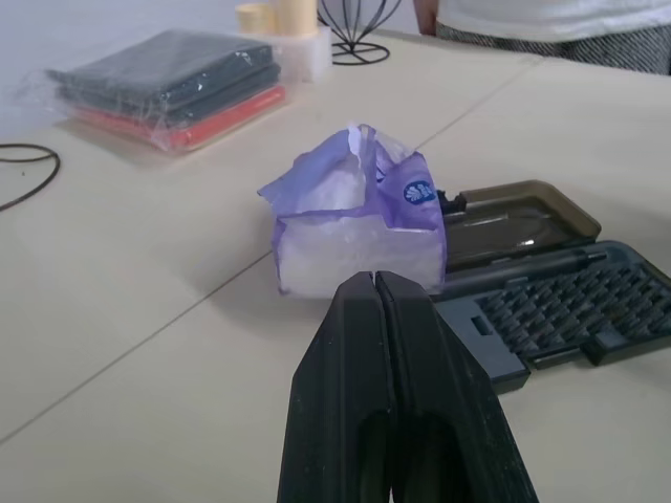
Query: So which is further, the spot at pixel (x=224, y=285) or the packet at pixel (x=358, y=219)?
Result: The more distant is the spot at pixel (x=224, y=285).
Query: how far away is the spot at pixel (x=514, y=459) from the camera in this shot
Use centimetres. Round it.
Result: 6 centimetres.
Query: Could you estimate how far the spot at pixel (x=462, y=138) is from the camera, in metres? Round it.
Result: About 0.43 metres from the camera.
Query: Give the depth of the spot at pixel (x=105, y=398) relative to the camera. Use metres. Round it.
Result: Depth: 0.22 metres.
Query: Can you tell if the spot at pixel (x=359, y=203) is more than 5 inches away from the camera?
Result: yes
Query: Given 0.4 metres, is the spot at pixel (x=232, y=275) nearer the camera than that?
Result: yes
